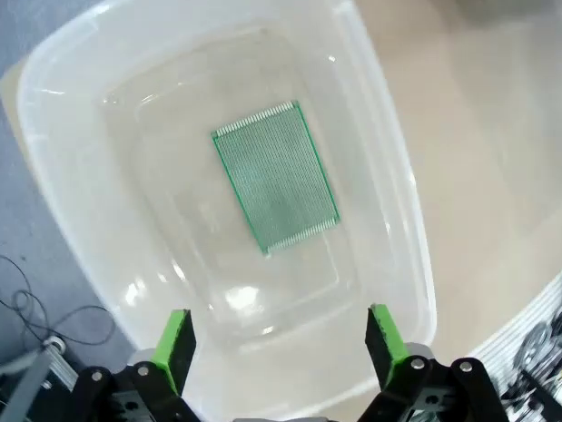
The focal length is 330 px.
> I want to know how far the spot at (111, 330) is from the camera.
The distance from the camera to the spot at (111, 330) comes out to 44.8 inches.
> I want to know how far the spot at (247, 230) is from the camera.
The distance from the camera to the spot at (247, 230) comes out to 11.5 inches.
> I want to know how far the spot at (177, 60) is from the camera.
The distance from the camera to the spot at (177, 60) comes out to 9.4 inches.
